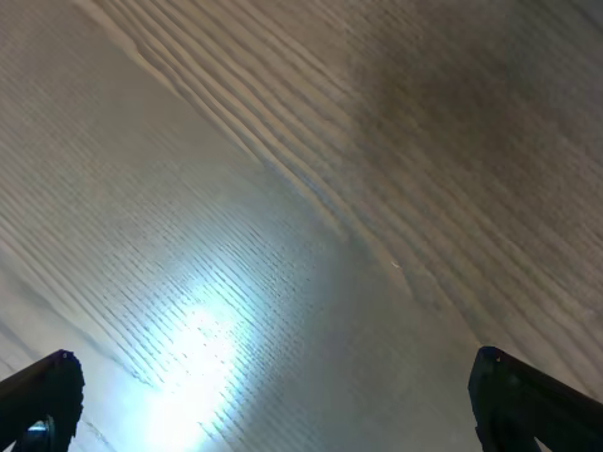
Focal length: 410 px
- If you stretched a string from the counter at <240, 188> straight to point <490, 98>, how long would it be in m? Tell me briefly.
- About 0.175 metres, straight-line.
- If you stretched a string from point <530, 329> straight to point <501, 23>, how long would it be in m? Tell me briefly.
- About 0.201 metres, straight-line.
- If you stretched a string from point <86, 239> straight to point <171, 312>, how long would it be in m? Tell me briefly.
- About 0.086 metres, straight-line.
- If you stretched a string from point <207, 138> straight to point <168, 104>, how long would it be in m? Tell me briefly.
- About 0.038 metres, straight-line.
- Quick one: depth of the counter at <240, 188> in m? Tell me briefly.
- Looks like 0.288 metres.
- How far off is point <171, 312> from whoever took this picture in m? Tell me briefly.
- Looks like 0.298 metres.
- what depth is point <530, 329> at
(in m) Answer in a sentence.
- Point <530, 329> sits about 0.285 metres away.
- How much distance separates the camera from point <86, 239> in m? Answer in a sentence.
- It's 0.298 metres away.
